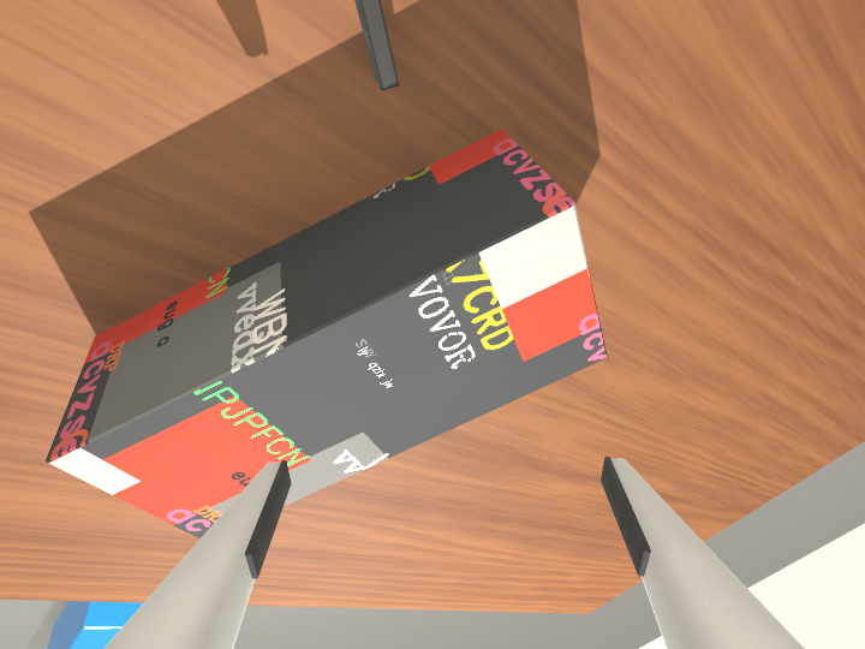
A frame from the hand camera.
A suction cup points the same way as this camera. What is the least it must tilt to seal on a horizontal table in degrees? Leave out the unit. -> 43
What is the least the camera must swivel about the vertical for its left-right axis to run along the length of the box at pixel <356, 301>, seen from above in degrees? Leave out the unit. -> 22
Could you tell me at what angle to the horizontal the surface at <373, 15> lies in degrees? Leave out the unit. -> 1
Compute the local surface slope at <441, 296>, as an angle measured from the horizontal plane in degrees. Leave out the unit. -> 0
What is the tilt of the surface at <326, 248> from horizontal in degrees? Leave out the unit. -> 90
